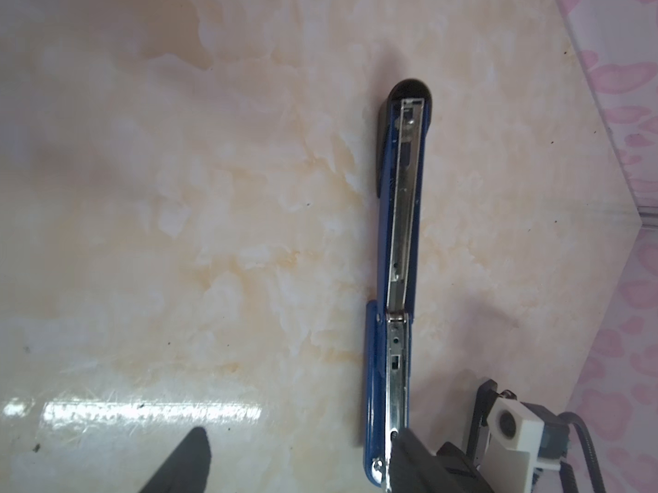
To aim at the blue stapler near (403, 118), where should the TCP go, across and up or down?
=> 70 millimeters to the right / 79 millimeters up
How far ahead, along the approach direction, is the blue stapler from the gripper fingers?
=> ~157 millimeters
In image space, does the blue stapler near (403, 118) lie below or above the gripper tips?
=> above
